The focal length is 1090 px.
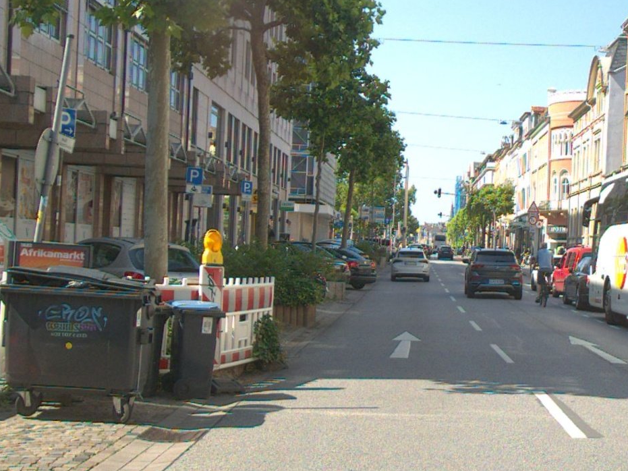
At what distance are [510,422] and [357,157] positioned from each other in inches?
1352

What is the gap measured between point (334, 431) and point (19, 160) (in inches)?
954

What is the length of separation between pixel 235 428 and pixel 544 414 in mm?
2942

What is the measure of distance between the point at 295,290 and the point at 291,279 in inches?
25.3

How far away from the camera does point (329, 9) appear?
20988 millimetres

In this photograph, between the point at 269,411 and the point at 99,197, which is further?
the point at 99,197

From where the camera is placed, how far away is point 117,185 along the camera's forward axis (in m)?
41.9

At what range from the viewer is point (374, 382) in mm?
12457

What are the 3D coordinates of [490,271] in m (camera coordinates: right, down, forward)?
(5.55, 1.08, 33.93)

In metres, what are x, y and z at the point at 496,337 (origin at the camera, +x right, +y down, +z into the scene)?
(3.20, 1.70, 18.91)

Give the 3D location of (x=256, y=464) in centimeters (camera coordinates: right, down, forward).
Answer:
(-40, 155, 782)

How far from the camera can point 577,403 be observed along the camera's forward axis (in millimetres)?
10789

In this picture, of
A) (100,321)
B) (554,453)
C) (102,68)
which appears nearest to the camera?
(554,453)

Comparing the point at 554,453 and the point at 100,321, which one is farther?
the point at 100,321

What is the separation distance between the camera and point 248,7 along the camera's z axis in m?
21.6

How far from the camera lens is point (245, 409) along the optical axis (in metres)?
10.4

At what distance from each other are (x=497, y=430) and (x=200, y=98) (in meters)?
47.0

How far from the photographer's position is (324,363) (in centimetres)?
1445

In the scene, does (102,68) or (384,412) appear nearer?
(384,412)

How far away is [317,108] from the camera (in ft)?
107

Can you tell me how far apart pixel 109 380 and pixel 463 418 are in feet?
10.3

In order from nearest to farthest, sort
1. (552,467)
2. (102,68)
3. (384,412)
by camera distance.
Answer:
(552,467) < (384,412) < (102,68)

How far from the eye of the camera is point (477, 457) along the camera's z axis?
804 centimetres
